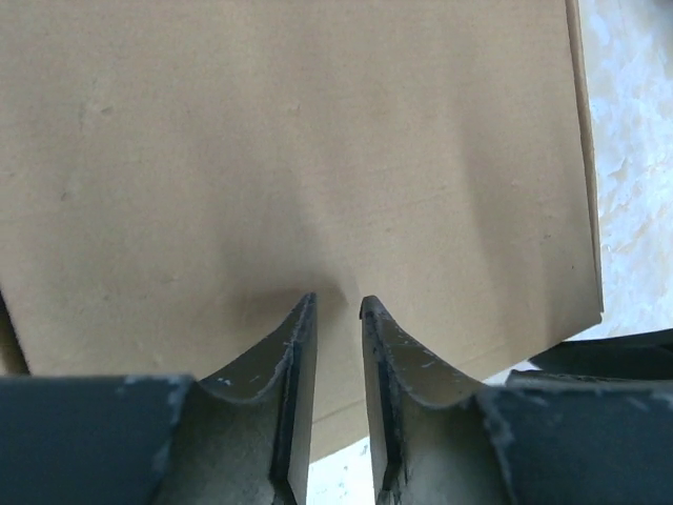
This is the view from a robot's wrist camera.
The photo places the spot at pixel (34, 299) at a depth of 118 mm.
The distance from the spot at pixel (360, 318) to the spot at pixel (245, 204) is 62 mm.
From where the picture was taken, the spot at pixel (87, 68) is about 120 mm away.
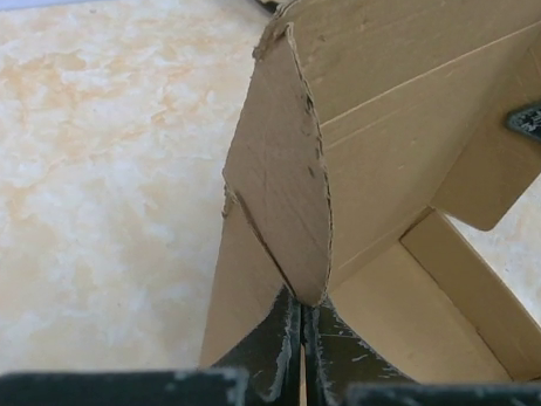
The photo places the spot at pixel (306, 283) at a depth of 127 mm.
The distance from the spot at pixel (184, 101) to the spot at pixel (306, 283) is 392 mm.
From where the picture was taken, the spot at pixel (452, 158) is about 341 mm away.
